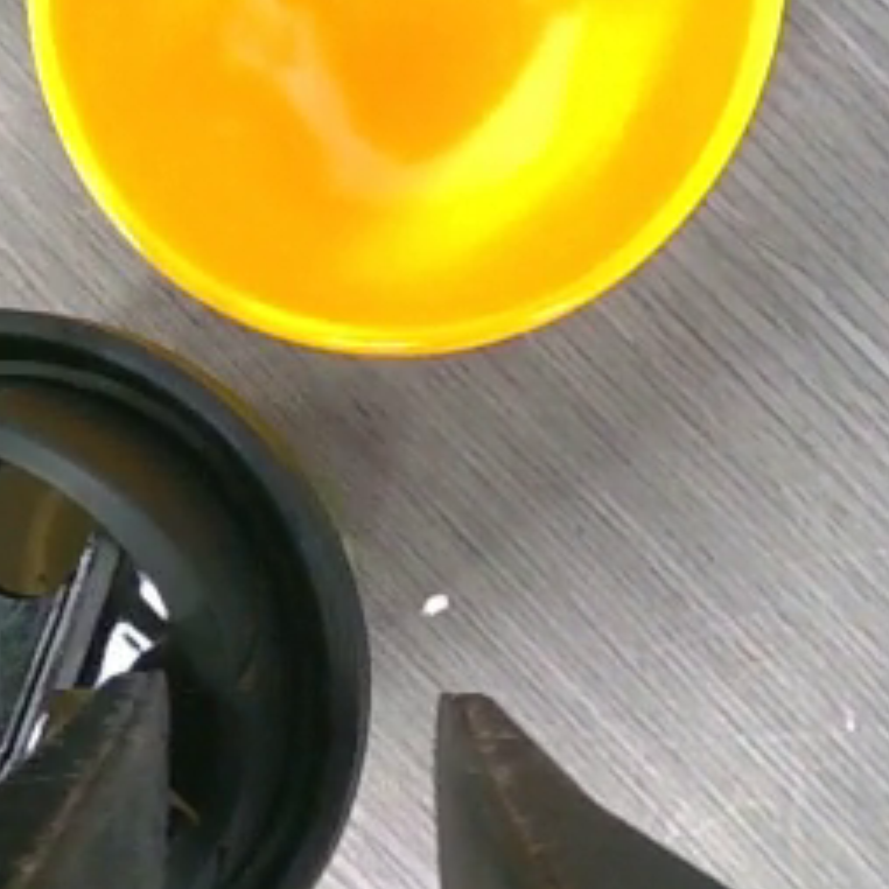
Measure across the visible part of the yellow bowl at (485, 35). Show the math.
True span ~ 10.9 cm
Edges: (33, 35), (775, 35)
Apparent span = 775 - 33 = 742 px
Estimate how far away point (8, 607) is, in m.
0.15
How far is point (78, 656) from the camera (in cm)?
14.8
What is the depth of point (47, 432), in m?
0.14
